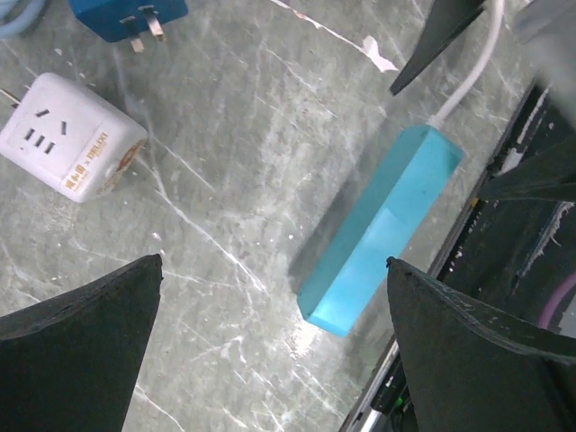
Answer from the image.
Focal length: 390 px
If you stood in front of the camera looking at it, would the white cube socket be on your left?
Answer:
no
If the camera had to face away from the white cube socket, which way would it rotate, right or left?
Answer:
right
